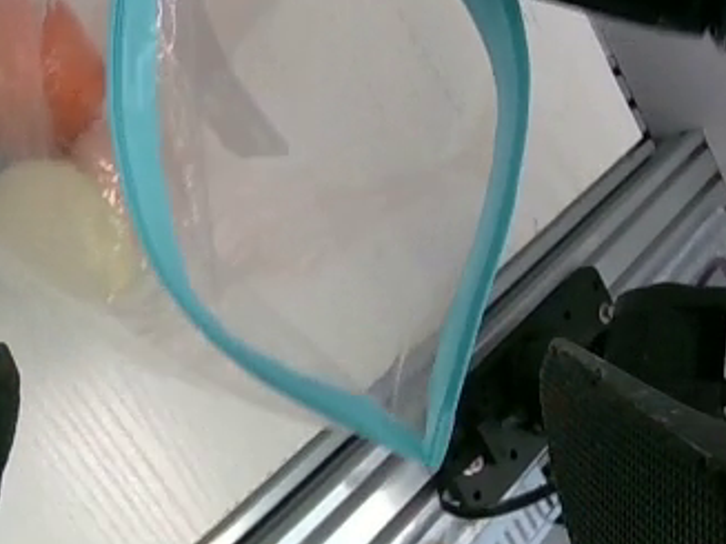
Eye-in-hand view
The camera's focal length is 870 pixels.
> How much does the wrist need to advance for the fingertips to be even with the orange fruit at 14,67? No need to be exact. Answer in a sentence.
For the fingertips to be even with the orange fruit at 14,67, the arm must advance 0.23 m.
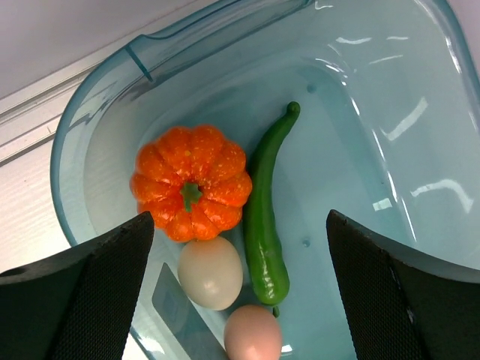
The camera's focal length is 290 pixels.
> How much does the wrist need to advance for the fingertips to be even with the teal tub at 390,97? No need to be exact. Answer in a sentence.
For the fingertips to be even with the teal tub at 390,97, the arm must advance 0.13 m.
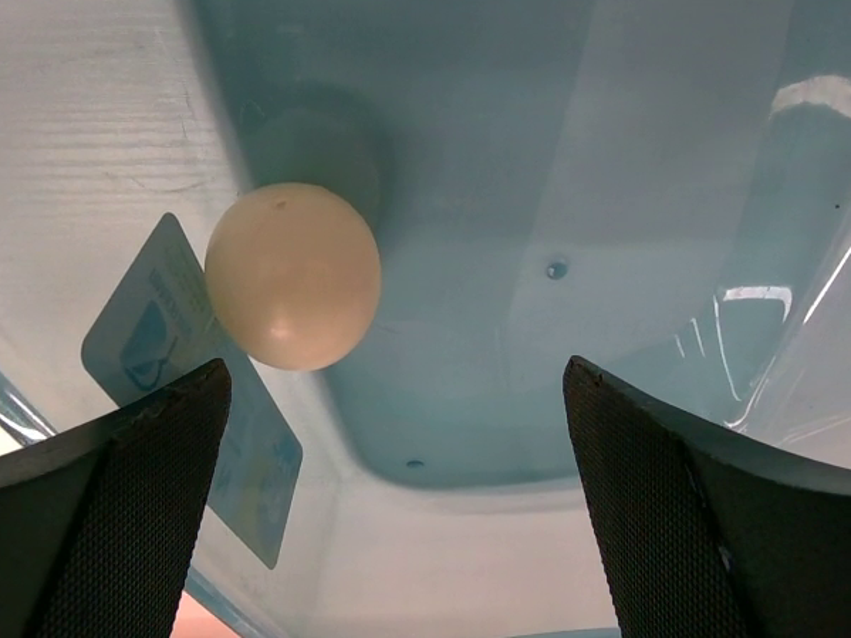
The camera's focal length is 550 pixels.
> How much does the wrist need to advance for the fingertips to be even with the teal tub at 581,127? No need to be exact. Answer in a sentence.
For the fingertips to be even with the teal tub at 581,127, the arm must advance 0.05 m.
